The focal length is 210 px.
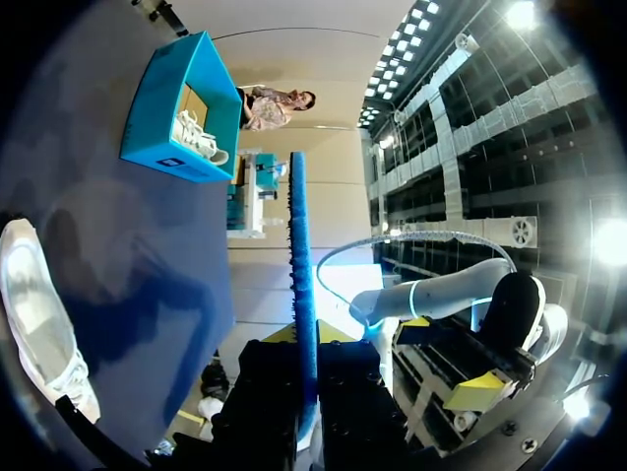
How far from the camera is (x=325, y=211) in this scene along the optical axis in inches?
93.05

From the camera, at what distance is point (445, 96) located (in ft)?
11.838

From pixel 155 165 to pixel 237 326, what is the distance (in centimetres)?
209.0

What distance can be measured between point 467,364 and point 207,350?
5561 millimetres

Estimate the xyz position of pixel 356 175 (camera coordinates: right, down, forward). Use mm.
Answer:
(538, -742, 2482)

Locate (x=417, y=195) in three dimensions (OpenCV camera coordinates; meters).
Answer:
(3.113, -1.203, 5.594)

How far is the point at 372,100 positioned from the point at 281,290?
654.4 cm

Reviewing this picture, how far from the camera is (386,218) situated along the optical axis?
7.051 metres

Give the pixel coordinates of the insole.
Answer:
[299,275]

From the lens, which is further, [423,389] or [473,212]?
[423,389]

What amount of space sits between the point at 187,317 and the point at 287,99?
186.0 centimetres

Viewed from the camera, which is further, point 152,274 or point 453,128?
point 453,128

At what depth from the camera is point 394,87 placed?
193.31 inches

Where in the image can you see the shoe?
(37, 313)

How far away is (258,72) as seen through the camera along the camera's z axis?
1.724m

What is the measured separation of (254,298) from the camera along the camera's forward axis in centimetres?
207.6

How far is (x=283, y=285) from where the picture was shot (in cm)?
213.7

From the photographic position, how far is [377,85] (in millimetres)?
4957

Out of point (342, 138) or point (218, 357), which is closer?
point (218, 357)
